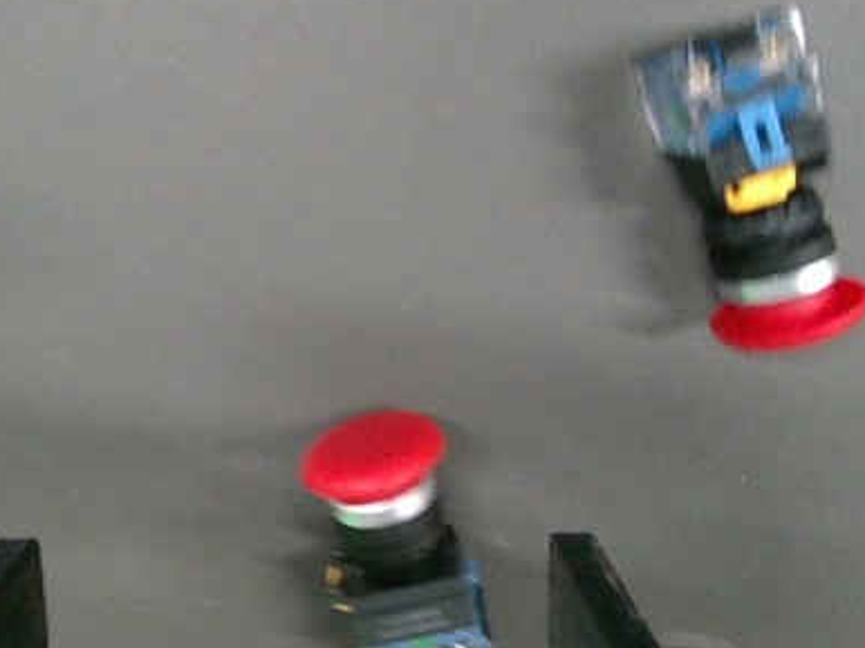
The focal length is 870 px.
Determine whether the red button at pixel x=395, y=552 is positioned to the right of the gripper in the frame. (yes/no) Yes.
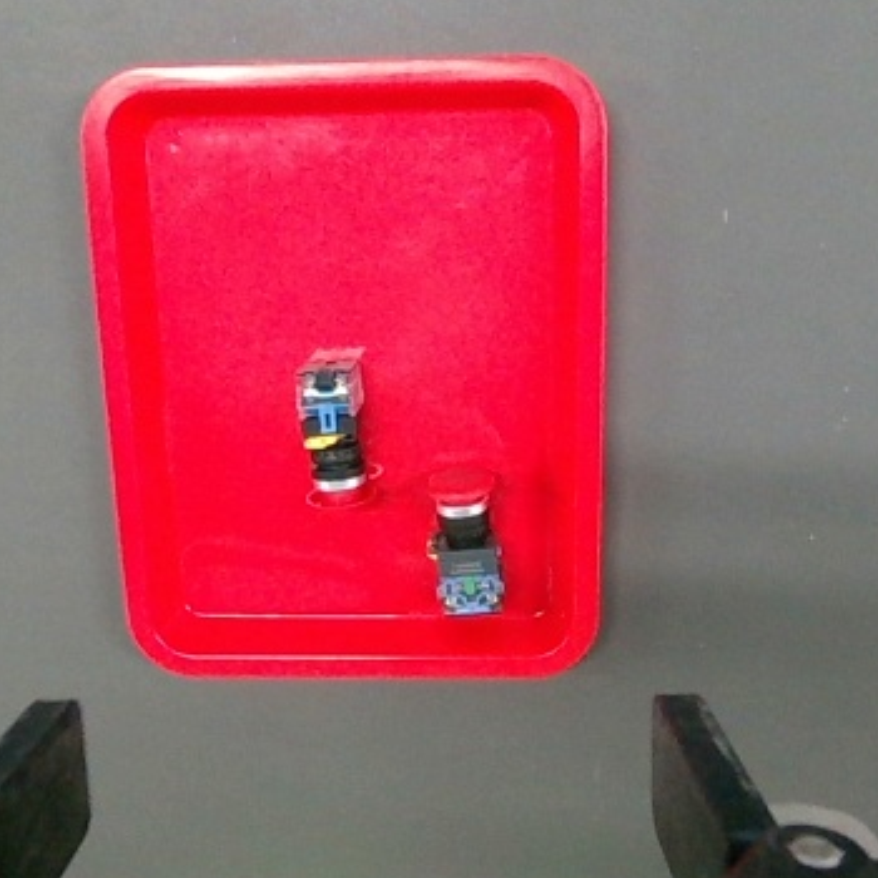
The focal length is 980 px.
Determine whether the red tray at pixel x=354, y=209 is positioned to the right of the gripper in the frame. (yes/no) No.
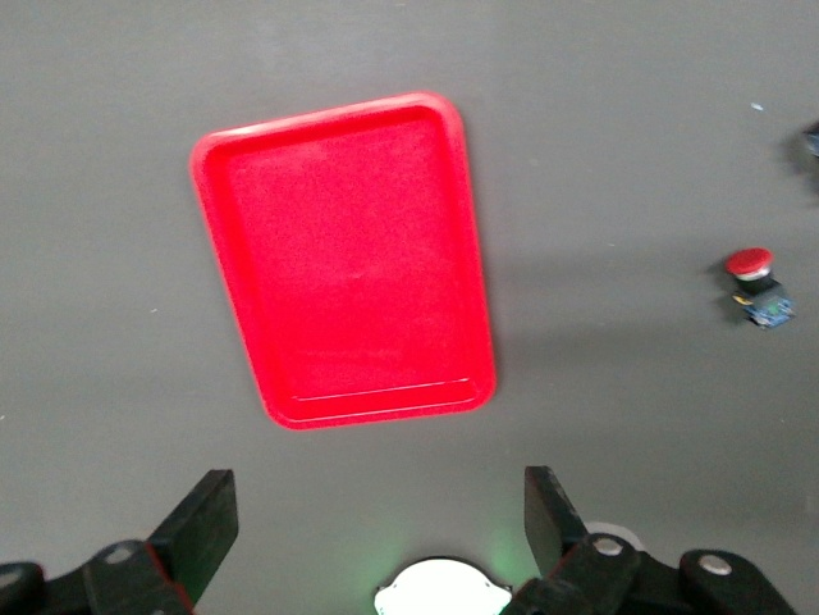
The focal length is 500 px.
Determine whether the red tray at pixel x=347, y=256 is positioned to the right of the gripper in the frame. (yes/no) No.
